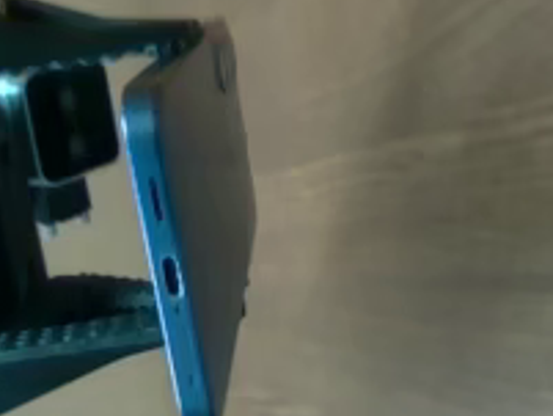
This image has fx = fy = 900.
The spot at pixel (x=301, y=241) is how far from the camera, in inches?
About 24.1 in
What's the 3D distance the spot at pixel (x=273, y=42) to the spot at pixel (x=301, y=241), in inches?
About 5.8 in
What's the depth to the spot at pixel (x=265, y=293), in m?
About 0.676 m
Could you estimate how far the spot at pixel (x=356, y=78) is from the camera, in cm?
About 53.2 cm
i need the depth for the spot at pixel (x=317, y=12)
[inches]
About 22.8 in
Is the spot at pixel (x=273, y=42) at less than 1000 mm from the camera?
Yes
